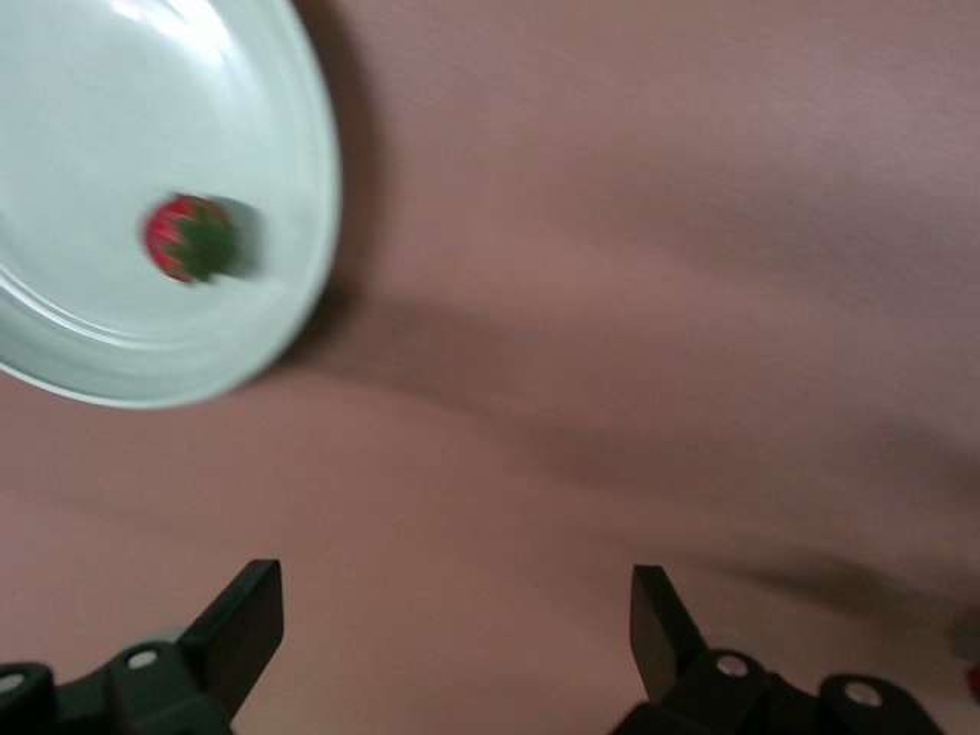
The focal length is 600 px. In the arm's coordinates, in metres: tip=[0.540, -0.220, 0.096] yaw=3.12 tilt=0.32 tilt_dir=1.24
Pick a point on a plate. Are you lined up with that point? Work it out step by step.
Plate: at (138, 100)
Going straight down, the gripper lands at: (493, 428)
Gap right in the image: about -0.124 m
Gap up in the image: about 0.133 m
Image right, in the arm's axes = (cos(yaw), sin(yaw)) = (cos(3.12), sin(3.12)) = (-1.000, 0.022)
Image up, in the arm's axes = (-sin(yaw), cos(yaw)) = (-0.022, -1.000)
Move = gap right * image right + gap up * image up = -0.124 * (-1.000, 0.022) + 0.133 * (-0.022, -1.000) = (0.121, -0.136) m
New position = tip + move = (0.540, -0.220) + (0.121, -0.136) = (0.661, -0.356) m
Distance to move = sqrt(0.121^2 + (-0.136)^2) = 0.182 m
Lined up (within 0.02 m)? 0.182 >= 0.02, so no
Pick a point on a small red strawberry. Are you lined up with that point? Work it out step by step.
Small red strawberry: at (189, 233)
Going straight down, the gripper lands at: (493, 428)
Gap right in the image: about -0.104 m
Gap up in the image: about 0.089 m
Image right, in the arm's axes = (cos(yaw), sin(yaw)) = (cos(3.12), sin(3.12)) = (-1.000, 0.022)
Image up, in the arm's axes = (-sin(yaw), cos(yaw)) = (-0.022, -1.000)
Move = gap right * image right + gap up * image up = -0.104 * (-1.000, 0.022) + 0.089 * (-0.022, -1.000) = (0.102, -0.091) m
New position = tip + move = (0.540, -0.220) + (0.102, -0.091) = (0.642, -0.311) m
Distance to move = sqrt(0.102^2 + (-0.091)^2) = 0.137 m
Lined up (within 0.02 m)? 0.137 >= 0.02, so no
